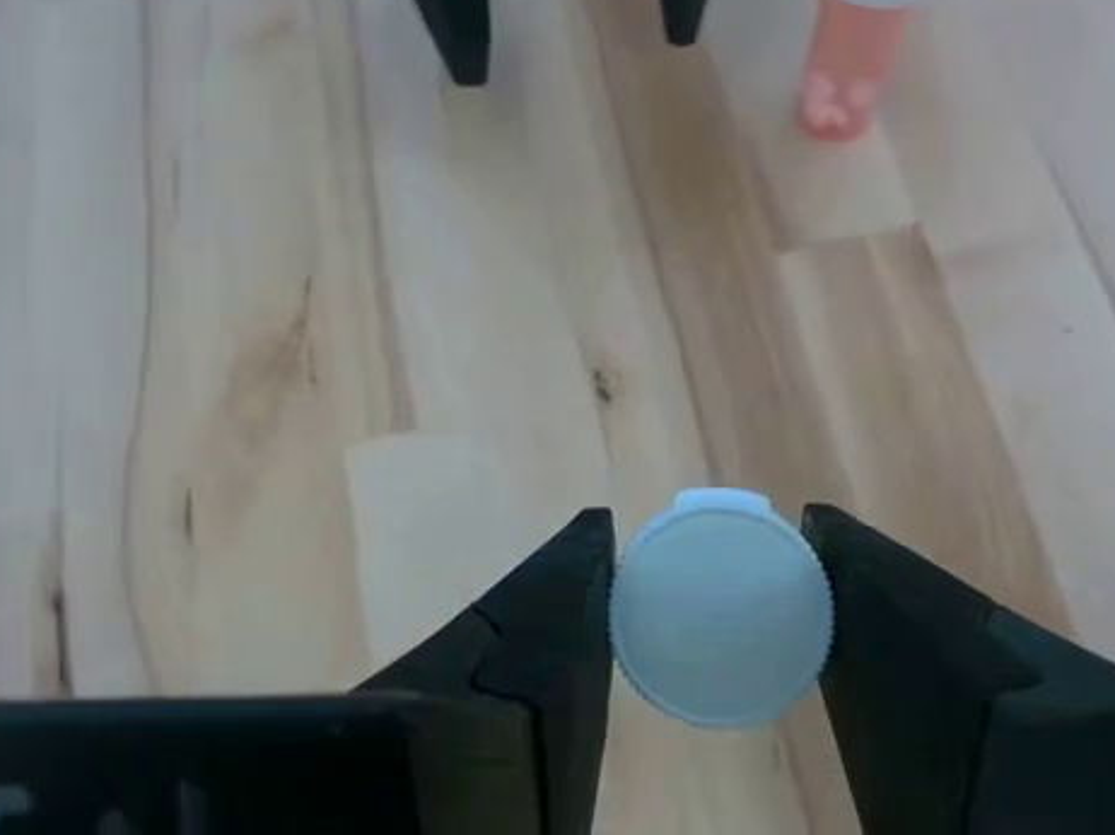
A grasp on the pale bottle requires a jaw opening of about 2.6cm.
From the viewpoint of this photo, the pale bottle is 9.1cm away.
